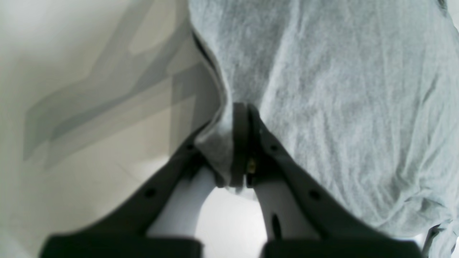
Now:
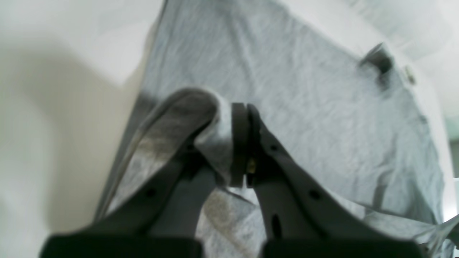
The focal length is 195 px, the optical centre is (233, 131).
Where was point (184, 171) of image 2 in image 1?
on the gripper
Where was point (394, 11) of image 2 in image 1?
out of view
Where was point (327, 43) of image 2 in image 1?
out of view
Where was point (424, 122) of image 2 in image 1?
out of view
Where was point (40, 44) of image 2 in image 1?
out of view
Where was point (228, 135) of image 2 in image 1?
moved
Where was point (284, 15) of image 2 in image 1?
out of view
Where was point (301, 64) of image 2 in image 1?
out of view
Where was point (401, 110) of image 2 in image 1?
out of view
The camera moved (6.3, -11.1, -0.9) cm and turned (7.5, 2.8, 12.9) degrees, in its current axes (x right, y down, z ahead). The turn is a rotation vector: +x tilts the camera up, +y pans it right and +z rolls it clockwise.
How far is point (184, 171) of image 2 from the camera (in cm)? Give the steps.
In image 1: it moves with the camera, so can't triangulate
Estimated depth: about 7.5 cm
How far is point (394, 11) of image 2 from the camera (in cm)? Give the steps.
In image 1: out of view, so can't triangulate
Estimated depth: about 54.0 cm
